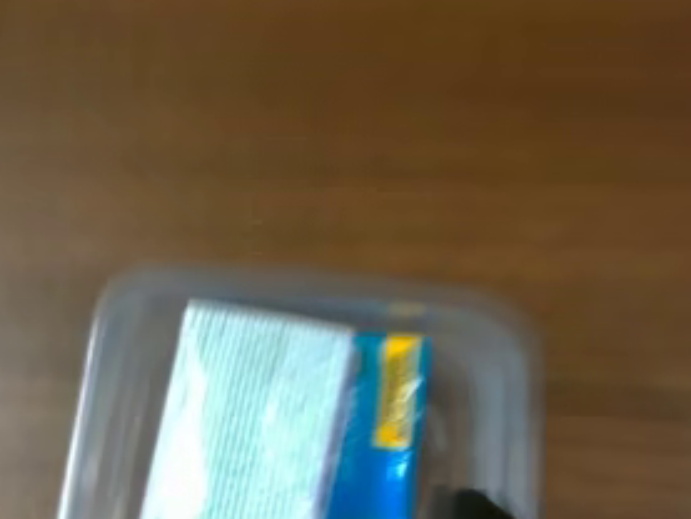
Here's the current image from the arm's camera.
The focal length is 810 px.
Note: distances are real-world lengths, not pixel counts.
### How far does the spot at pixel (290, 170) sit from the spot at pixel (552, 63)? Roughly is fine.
13 cm

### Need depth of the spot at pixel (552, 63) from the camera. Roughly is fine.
38 cm

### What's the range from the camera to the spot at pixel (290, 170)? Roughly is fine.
37 cm

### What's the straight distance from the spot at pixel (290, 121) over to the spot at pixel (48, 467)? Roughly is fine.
19 cm

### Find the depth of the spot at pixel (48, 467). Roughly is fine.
33 cm

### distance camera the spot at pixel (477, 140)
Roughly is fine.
37 cm

